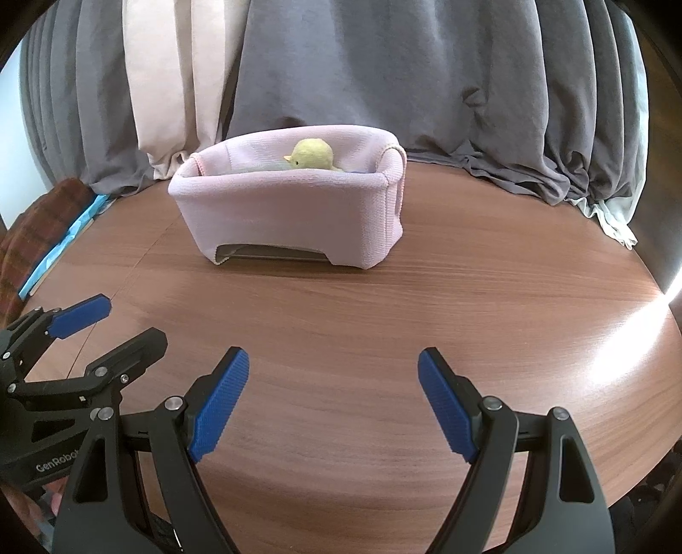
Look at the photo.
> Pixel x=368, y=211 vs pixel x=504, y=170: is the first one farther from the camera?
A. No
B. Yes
A. No
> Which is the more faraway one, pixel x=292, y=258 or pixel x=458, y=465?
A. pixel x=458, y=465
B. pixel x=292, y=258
B. pixel x=292, y=258
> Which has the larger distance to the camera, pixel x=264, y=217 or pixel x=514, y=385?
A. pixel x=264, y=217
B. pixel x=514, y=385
A. pixel x=264, y=217
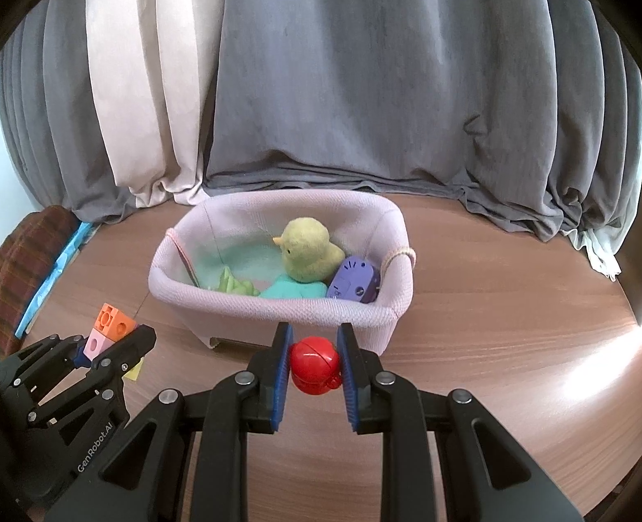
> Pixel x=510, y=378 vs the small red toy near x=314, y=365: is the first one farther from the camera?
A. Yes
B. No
A. Yes
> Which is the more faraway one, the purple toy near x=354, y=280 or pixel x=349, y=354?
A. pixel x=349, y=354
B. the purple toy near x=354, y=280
B. the purple toy near x=354, y=280
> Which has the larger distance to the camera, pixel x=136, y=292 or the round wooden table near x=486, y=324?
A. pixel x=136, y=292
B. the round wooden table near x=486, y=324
A. pixel x=136, y=292
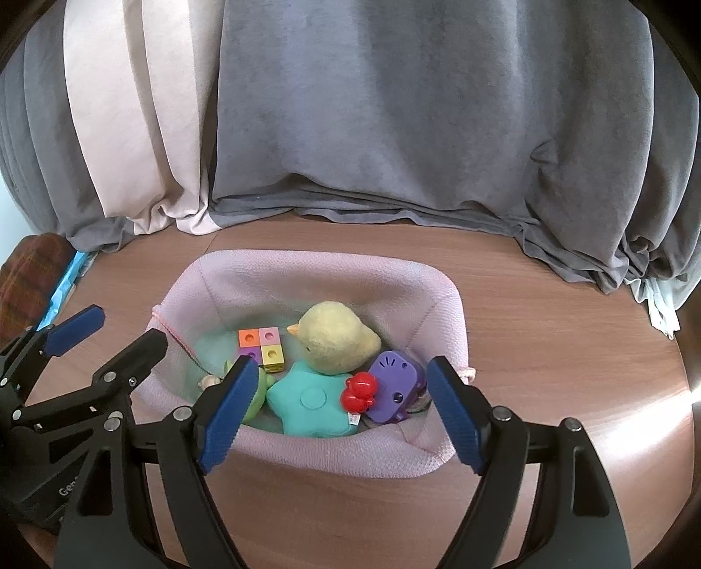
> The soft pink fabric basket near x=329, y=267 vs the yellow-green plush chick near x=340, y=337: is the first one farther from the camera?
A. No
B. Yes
B. Yes
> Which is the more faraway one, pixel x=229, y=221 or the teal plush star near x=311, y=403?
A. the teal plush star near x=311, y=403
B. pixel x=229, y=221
B. pixel x=229, y=221
